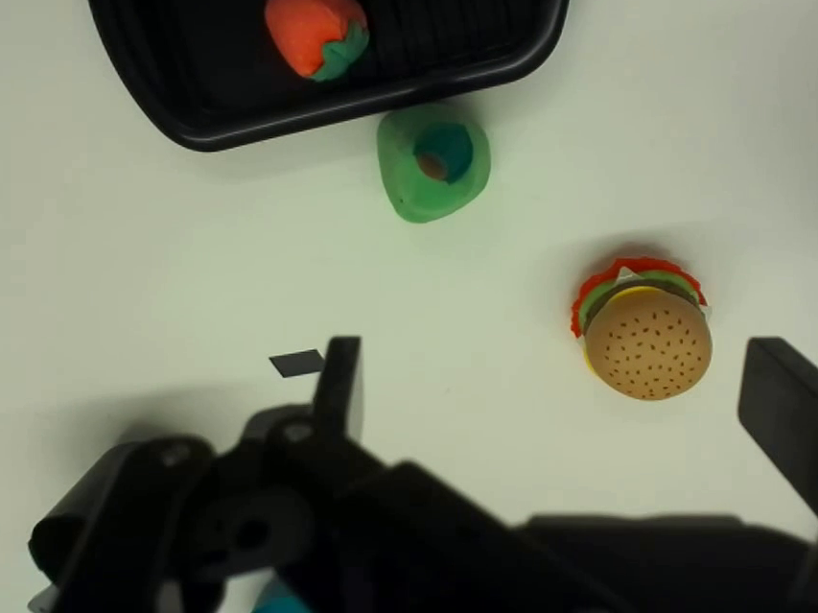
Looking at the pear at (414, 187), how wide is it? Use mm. A grasp on the pear at (414, 187) requires a jaw opening of about 58mm.
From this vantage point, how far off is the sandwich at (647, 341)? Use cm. Relative to the camera, the sandwich at (647, 341) sits at a depth of 36.9cm.
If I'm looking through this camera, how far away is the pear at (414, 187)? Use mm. In this image, the depth of the pear at (414, 187) is roughly 351mm.
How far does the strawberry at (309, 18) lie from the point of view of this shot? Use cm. The z-distance from the camera to the strawberry at (309, 18) is 34.7cm.
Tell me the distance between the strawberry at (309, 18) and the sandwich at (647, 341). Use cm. Taking depth into account, the strawberry at (309, 18) and the sandwich at (647, 341) are 23.9cm apart.
